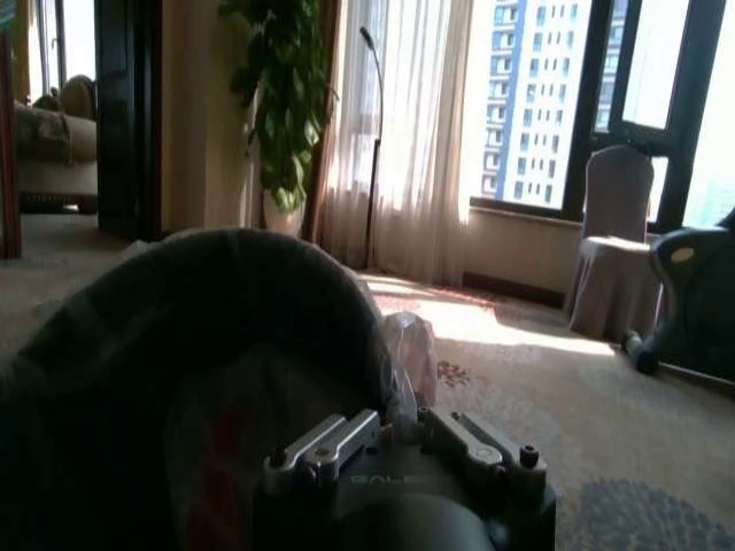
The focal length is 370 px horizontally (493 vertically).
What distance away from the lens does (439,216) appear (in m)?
3.004

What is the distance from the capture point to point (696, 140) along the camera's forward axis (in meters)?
2.499

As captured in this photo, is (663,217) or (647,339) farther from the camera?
(663,217)

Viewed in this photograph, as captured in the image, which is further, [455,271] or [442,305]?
[455,271]

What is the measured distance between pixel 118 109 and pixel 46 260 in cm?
117.2

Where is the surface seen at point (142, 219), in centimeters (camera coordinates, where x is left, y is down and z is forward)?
(181.7, -37.9, 298.4)

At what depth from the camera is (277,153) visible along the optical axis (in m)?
2.652

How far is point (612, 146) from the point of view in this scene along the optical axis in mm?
2542

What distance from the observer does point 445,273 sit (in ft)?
10.022

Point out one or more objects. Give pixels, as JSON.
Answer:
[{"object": "clear plastic liner", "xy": [411, 350]}]

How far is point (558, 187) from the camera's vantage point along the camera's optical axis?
2869 millimetres

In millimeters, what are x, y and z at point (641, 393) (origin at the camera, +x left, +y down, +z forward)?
(-1128, 344, 1536)

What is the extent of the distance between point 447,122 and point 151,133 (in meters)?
2.284

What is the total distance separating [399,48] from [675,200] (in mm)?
2184

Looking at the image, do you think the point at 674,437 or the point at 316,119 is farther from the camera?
the point at 316,119

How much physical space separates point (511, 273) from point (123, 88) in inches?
127.19

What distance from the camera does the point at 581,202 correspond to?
2.832m

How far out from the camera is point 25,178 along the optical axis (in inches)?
131.35
